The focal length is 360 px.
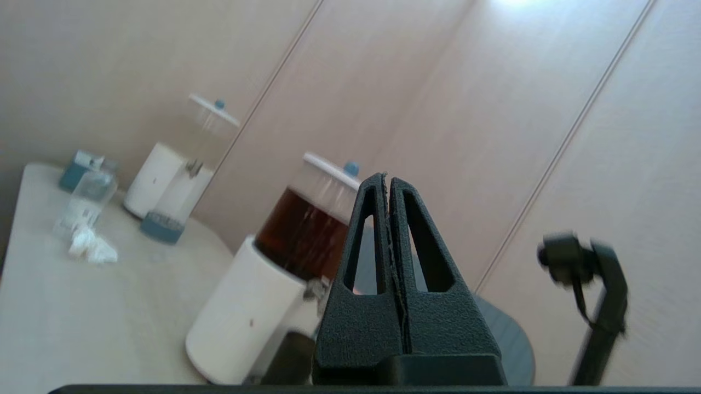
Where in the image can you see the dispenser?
[298, 230]

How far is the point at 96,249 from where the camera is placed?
79.1cm
